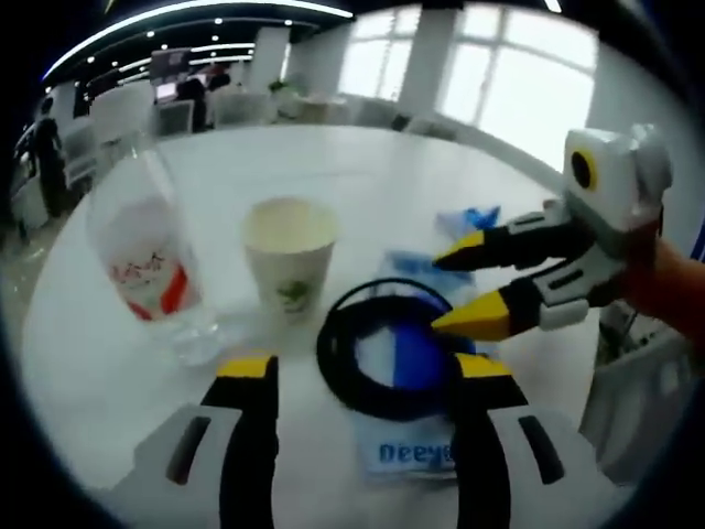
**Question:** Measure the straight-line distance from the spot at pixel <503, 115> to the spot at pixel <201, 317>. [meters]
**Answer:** 2.692 m.

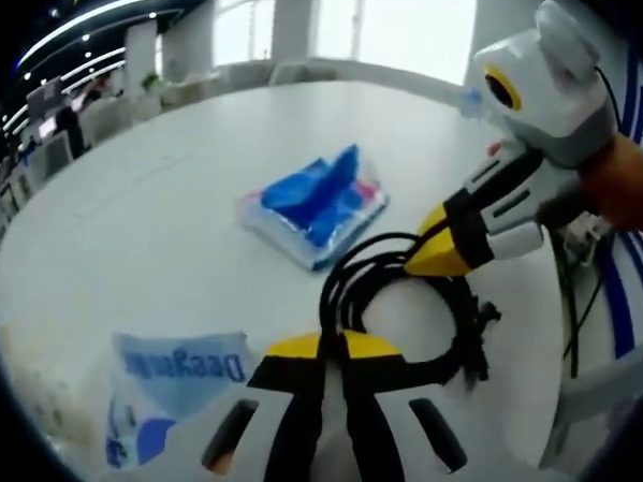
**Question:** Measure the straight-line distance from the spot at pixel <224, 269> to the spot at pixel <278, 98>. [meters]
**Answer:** 0.737 m.

